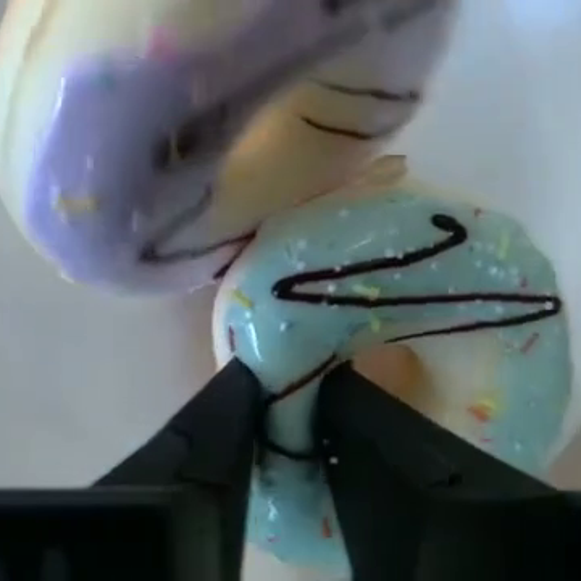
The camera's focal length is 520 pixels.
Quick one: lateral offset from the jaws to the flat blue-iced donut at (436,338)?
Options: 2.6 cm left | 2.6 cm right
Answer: 2.6 cm right
